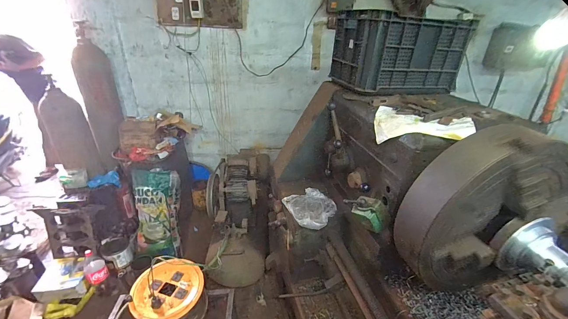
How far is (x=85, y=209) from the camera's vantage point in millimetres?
1670

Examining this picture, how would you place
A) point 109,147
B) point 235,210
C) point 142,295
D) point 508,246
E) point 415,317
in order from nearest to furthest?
1. point 508,246
2. point 415,317
3. point 142,295
4. point 235,210
5. point 109,147

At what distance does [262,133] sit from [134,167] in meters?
0.950

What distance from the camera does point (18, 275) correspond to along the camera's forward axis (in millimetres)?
1496

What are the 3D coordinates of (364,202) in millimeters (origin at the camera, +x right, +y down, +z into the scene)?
(254, 137, 840)

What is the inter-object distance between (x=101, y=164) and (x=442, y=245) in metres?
2.090

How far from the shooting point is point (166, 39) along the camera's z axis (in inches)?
73.66

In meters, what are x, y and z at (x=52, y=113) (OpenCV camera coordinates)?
(-1.390, -0.279, 1.653)

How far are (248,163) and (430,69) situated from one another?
1.040 metres

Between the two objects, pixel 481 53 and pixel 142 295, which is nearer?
pixel 142 295

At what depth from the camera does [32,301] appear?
1478 mm

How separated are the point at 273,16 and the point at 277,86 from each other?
470 millimetres

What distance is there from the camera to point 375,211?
2.710 feet

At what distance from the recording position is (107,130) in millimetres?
1924

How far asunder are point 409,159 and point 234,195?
932mm

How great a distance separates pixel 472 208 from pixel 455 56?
0.702m

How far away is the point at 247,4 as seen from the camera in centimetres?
179.0

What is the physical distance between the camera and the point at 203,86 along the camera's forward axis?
199.9 cm

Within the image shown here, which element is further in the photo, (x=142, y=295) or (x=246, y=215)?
(x=246, y=215)

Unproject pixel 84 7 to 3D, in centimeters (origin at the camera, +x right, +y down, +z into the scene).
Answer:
(-129.1, -98.5, 177.7)

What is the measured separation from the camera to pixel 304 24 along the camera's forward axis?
5.965 feet

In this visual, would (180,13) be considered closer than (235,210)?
No

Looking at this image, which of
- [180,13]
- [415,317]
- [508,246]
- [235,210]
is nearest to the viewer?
[508,246]
